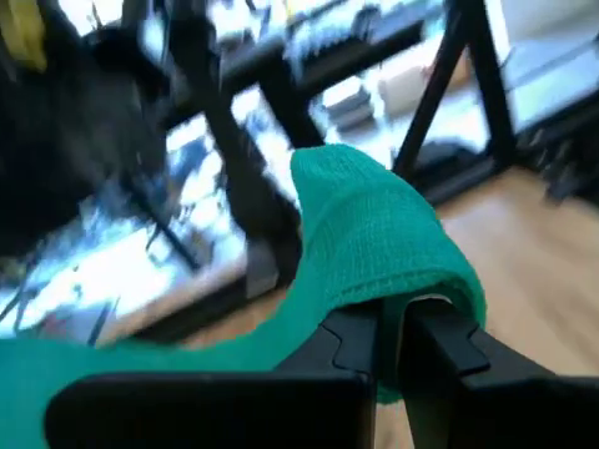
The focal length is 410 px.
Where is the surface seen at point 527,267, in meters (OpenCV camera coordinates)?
(0.263, 0.050, 0.440)

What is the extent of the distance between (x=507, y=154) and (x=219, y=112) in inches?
16.60

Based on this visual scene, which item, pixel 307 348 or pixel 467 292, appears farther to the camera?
pixel 467 292

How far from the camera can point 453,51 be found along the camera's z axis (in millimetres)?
510

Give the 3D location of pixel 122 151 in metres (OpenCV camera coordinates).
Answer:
(-0.093, -0.039, 0.225)

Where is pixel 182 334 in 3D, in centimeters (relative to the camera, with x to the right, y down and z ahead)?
(-18.2, 17.4, 65.3)

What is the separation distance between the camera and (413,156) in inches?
22.53

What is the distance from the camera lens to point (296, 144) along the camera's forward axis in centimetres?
95.8

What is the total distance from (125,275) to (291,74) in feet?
8.101

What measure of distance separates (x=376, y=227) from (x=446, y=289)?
0.024m

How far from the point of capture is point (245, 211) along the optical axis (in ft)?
1.866

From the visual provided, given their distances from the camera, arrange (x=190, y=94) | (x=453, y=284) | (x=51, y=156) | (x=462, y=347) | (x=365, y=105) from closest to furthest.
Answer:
(x=462, y=347)
(x=453, y=284)
(x=51, y=156)
(x=190, y=94)
(x=365, y=105)

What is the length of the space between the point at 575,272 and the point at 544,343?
3.89 inches

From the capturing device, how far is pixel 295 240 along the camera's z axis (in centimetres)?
61.0

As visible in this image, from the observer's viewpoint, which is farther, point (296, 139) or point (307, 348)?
point (296, 139)

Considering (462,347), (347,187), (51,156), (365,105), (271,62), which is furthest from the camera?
(365,105)

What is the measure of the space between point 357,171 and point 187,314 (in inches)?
24.43

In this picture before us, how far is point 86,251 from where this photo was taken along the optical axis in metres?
3.250

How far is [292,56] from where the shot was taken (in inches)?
35.77

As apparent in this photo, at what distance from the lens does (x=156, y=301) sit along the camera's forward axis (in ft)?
2.556

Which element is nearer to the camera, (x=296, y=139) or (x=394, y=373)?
(x=394, y=373)

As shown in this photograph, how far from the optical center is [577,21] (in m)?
2.806

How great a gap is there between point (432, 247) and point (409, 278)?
11 millimetres
